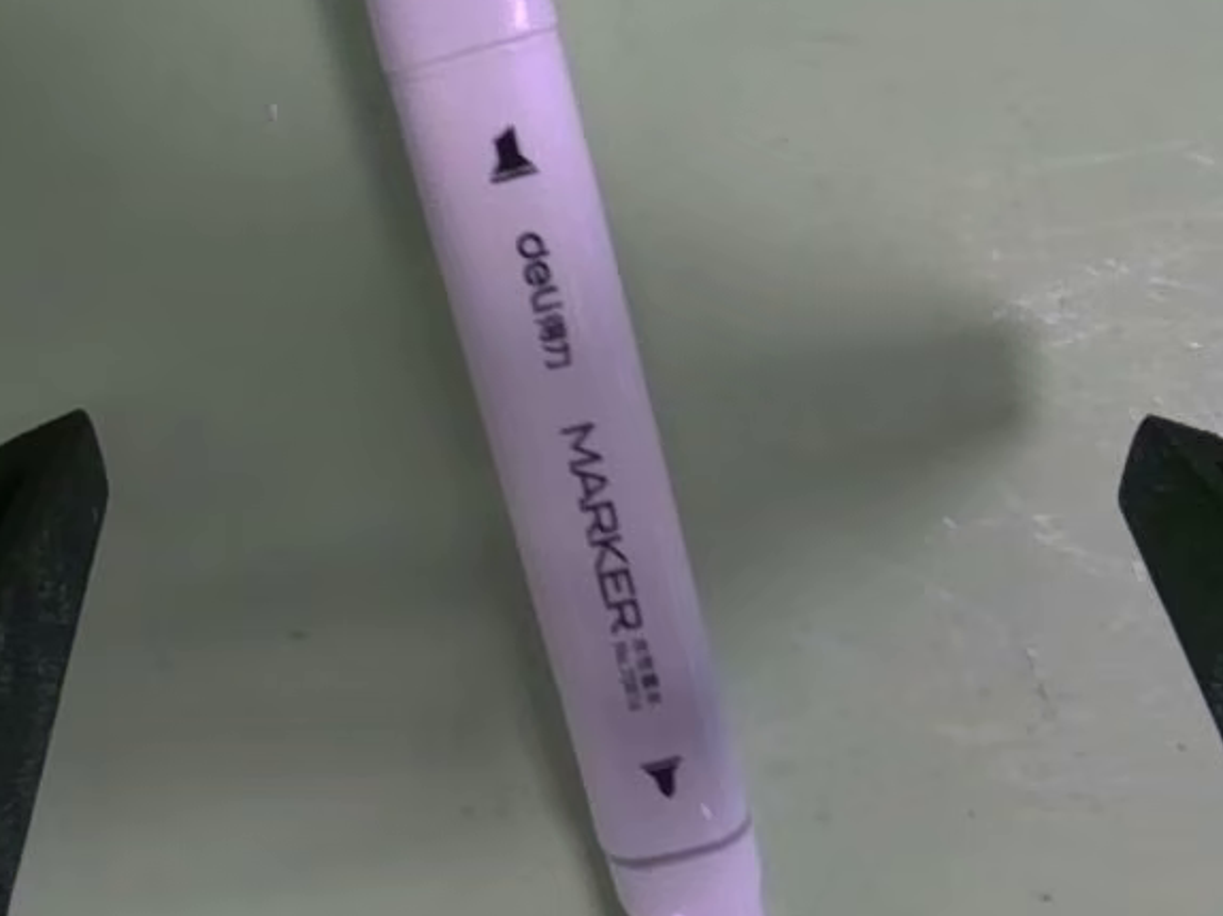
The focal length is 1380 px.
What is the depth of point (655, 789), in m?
0.137
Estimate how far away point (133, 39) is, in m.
0.129
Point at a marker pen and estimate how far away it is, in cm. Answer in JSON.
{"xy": [559, 433], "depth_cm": 12.6}
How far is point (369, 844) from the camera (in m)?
0.155
